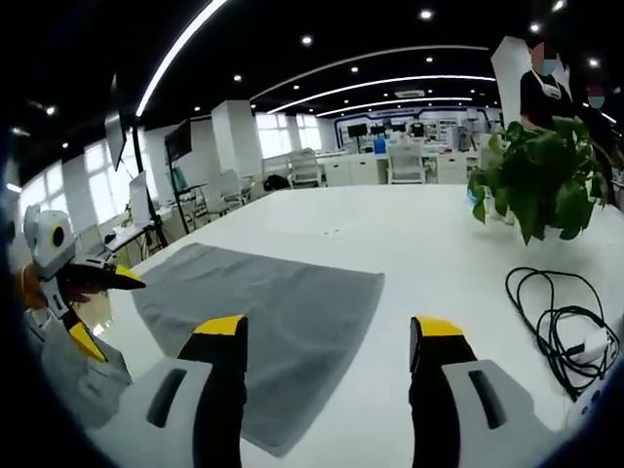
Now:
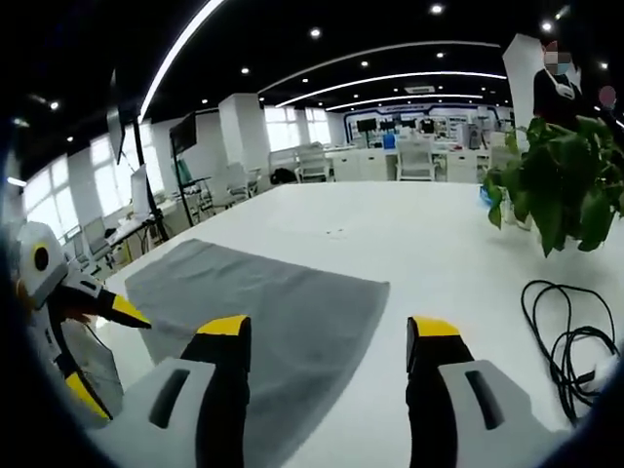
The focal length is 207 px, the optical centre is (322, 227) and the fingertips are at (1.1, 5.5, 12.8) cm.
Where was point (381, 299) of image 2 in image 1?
[377, 288]
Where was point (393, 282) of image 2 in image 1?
[387, 273]
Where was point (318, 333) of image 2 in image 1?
[322, 319]
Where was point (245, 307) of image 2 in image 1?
[250, 302]
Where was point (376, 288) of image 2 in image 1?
[372, 278]
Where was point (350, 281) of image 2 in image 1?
[348, 274]
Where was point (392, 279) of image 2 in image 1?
[386, 270]
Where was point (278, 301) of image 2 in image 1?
[284, 294]
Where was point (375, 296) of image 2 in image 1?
[371, 286]
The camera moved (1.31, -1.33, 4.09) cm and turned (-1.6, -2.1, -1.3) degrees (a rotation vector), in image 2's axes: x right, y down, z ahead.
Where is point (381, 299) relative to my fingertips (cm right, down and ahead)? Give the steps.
Same point in image 1: (377, 288)
Lens distortion: too large to triangulate
Estimated depth ≈ 29.3 cm
Right of the camera ≈ 9.1 cm
Down from the camera ≈ 11.0 cm
From the fingertips = (right, down, depth) - fingertips = (9.1, 11.0, 29.3) - (1.1, 5.5, 12.8) = (8.0, 5.5, 16.5) cm
Between the fingers? no
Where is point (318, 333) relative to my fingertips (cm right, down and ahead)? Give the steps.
Same point in image 1: (322, 319)
Lens distortion: too large to triangulate
Estimated depth ≈ 25.4 cm
Right of the camera ≈ -0.5 cm
Down from the camera ≈ 14.4 cm
From the fingertips = (right, down, depth) - fingertips = (-0.5, 14.4, 25.4) - (1.1, 5.5, 12.8) = (-1.6, 8.9, 12.6) cm
Between the fingers? no
